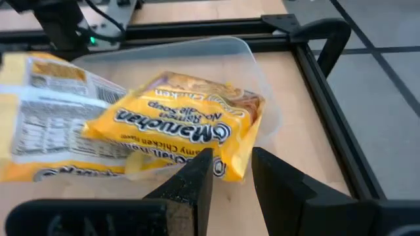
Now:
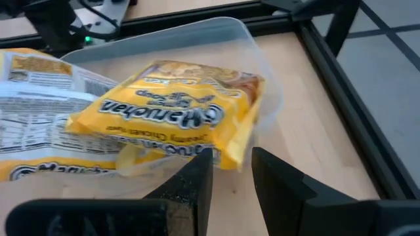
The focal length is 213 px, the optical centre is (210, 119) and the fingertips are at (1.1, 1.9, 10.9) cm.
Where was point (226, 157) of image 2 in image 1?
[230, 169]
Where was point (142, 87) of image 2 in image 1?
[153, 99]
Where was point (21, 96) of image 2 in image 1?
[42, 100]
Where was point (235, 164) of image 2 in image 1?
[237, 177]
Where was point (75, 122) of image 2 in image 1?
[91, 129]
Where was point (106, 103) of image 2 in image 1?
[121, 113]
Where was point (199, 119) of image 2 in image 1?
[208, 135]
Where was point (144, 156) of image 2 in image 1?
[150, 162]
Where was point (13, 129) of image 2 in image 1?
[34, 132]
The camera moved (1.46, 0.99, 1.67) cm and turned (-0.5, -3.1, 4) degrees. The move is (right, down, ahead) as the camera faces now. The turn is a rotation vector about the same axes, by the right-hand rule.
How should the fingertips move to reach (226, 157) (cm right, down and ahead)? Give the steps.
Same point in image 1: (230, 169)
Lens distortion: small
Corrected for the turn = (230, 169) rotated by (0.5, 3.1, -4) degrees = (245, 165)
Parallax in x = 245 − 226 = 19 px
Pixels from centre = 245 − 210 = 35 px
Depth = (focal length × move right − pixels from centre × move ahead) ÷ parallax = (213 × 1.46 − 35 × 1.67) ÷ 19 = (310.98 − 58.45) ÷ 19 = 252.53 ÷ 19 = 13.3 cm
Right of the camera = (x − centre x) × depth ÷ focal length = (226 − 210) × 13.3 ÷ 213 = 1.0 cm
Down from the camera = (y − centre y) × depth ÷ focal length = (157 − 119) × 13.3 ÷ 213 = 2.4 cm
From the fingertips = (right, down, depth) − fingertips = (1.0, 2.4, 13.3) − (1.1, 1.9, 10.9) = (-0.1, 0.5, 2.4) cm
Is that point where the fingertips would close? no
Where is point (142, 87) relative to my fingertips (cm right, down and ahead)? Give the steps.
Same point in image 1: (153, 99)
Lens distortion: small
Corrected for the turn = (153, 99) rotated by (0.5, 3.1, -4) degrees = (164, 101)
Parallax in x = 164 − 142 = 22 px
Pixels from centre = 164 − 210 = -46 px
Depth = (focal length × move right − pixels from centre × move ahead) ÷ parallax = (213 × 1.46 − (-46) × 1.67) ÷ 22 = (310.98 − (-76.82)) ÷ 22 = 387.8 ÷ 22 = 17.6 cm
Right of the camera = (x − centre x) × depth ÷ focal length = (142 − 210) × 17.6 ÷ 213 = -5.6 cm
Down from the camera = (y − centre y) × depth ÷ focal length = (87 − 119) × 17.6 ÷ 213 = -2.6 cm
From the fingertips = (right, down, depth) − fingertips = (-5.6, -2.6, 17.6) − (1.1, 1.9, 10.9) = (-6.7, -4.5, 6.7) cm
Is that point where the fingertips would close? no
